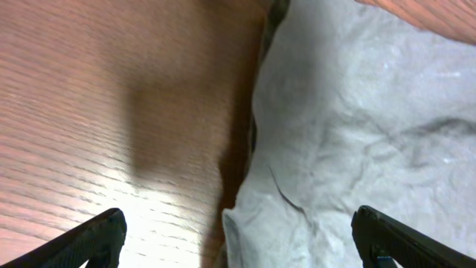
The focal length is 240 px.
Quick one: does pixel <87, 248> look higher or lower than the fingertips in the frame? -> lower
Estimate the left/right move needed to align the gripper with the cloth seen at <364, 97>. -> 10.4 centimetres to the right
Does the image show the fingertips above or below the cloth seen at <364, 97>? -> below
